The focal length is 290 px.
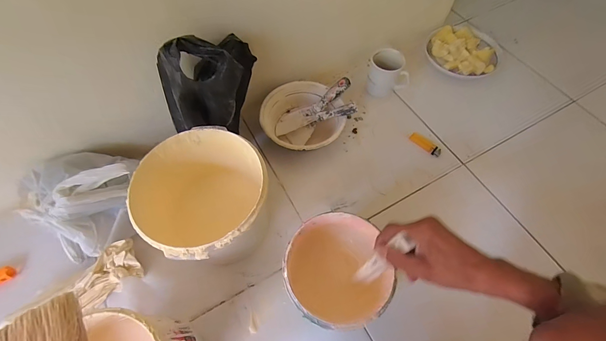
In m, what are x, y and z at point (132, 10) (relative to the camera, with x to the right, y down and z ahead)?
(-0.431, -0.405, 0.726)

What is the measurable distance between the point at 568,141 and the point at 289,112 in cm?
82.2

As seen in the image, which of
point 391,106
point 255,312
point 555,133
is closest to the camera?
point 255,312

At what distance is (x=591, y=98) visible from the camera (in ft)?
3.923

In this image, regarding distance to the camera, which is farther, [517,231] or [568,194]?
[568,194]

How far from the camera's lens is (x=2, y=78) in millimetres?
592

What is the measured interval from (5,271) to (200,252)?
1.531ft

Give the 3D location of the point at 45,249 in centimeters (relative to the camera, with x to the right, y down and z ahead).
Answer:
(-52.6, 16.2, 58.6)

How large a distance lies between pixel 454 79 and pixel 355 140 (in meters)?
0.353

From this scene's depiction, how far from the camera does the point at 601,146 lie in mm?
770

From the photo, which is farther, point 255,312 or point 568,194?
point 568,194

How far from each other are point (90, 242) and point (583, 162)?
124.7cm

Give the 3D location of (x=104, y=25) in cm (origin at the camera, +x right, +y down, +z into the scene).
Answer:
(-48.6, -35.5, 70.1)

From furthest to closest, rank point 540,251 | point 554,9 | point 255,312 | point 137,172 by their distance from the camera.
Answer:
point 554,9 → point 540,251 → point 255,312 → point 137,172

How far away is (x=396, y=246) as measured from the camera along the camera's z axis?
1.143ft

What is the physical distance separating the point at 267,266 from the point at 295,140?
298mm

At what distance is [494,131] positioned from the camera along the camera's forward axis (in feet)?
2.627

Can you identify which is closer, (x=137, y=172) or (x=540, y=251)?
(x=137, y=172)

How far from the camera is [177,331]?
1.413 ft

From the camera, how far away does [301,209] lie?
630 mm

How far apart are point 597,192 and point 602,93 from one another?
23.50 inches

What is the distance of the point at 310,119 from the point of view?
0.696 metres

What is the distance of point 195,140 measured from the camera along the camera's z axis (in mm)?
510
